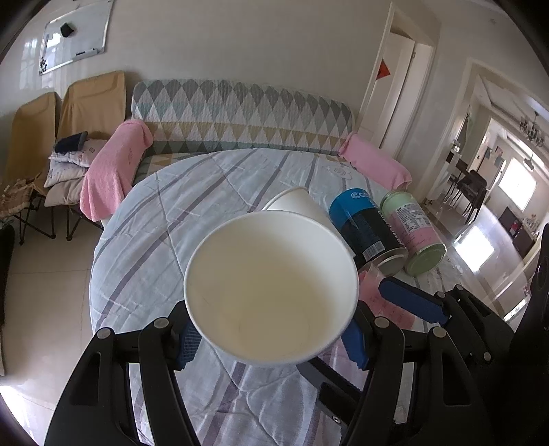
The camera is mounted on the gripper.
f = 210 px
range to pixel column 305, row 259:
0.102 metres
line length pixel column 190, row 148 to pixel column 245, row 92:
0.491 metres
camera-to-pixel column 179, row 357 distance:
0.062 metres
